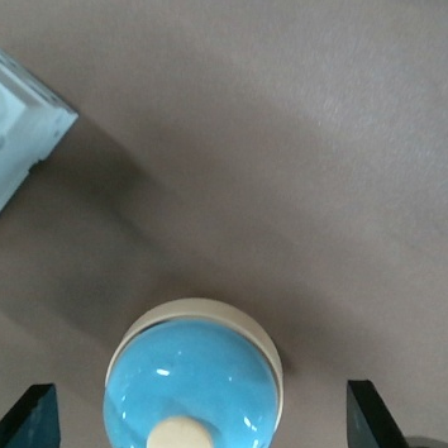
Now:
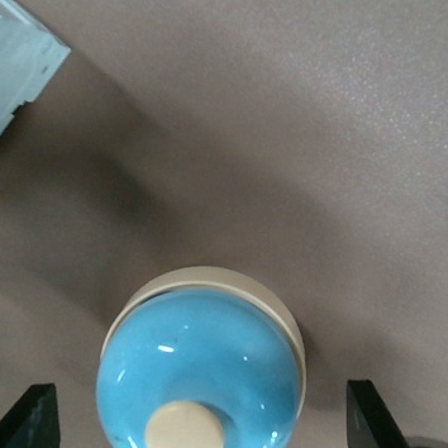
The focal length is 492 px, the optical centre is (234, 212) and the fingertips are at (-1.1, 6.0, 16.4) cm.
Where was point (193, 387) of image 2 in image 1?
[187, 404]
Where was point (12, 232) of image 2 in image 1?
[24, 269]
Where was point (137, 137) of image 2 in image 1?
[134, 186]
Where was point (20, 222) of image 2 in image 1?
[32, 260]
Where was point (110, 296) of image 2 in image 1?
[114, 324]
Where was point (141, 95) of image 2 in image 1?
[137, 150]
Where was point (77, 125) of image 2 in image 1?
[83, 177]
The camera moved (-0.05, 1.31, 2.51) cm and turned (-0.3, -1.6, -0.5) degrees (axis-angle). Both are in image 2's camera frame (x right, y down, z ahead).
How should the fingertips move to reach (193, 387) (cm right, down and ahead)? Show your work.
Match in image 1: (187, 404)
Lens distortion: small, but there's too little parallax to triangulate reliably
Estimated depth ~ 12.0 cm
Right of the camera = (x - centre x) * depth / focal length = (193 - 234) * 12.0 / 492 = -1.0 cm
Down from the camera = (y - centre y) * depth / focal length = (387 - 212) * 12.0 / 492 = 4.3 cm
Offset = (right, down, depth) - fingertips = (-1.0, 4.3, 12.0) - (-1.1, 6.0, 16.4) = (0.1, -1.7, -4.4) cm
Would the fingertips close on that exact spot? no
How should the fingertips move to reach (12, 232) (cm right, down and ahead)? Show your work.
Match in image 1: (24, 269)
Lens distortion: small
Without the rotation = (24, 269) rotated by (0.3, 1.6, 0.5) degrees = (40, 264)
Shift in y = 264 - 232 = 32 px
Pixels from centre = 264 - 212 = 52 px
Depth = (focal length * move down - pixels from centre * move ahead) / shift = (492 * 1.31 - 52 * 2.51) / 32 = (644.52 - 130.52) / 32 = 514 / 32 = 16.1 cm
Right of the camera = (x - centre x) * depth / focal length = (12 - 234) * 16.1 / 492 = -7.3 cm
Down from the camera = (y - centre y) * depth / focal length = (232 - 212) * 16.1 / 492 = 0.7 cm
Offset = (right, down, depth) - fingertips = (-7.3, 0.7, 16.1) - (-1.1, 6.0, 16.4) = (-6.2, -5.3, -0.3) cm
Would the fingertips close on that exact spot? no
